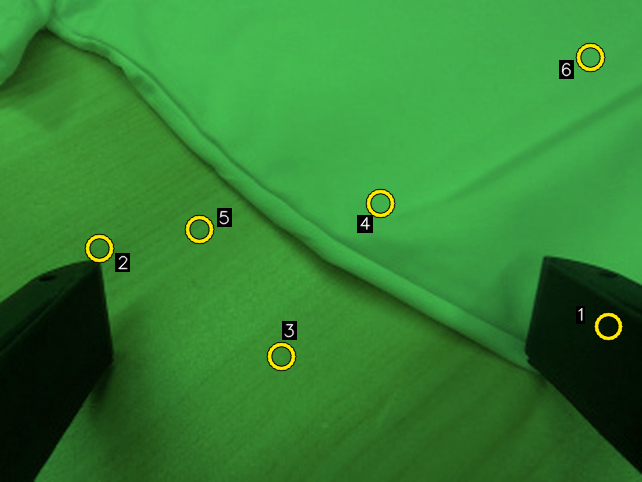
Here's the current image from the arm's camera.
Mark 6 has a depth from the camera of 16 centimetres.
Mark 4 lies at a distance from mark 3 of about 5 centimetres.
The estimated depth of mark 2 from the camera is 11 centimetres.
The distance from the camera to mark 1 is 7 centimetres.
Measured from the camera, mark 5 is 11 centimetres away.
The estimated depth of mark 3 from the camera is 10 centimetres.
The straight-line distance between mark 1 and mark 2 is 11 centimetres.
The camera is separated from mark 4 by 12 centimetres.
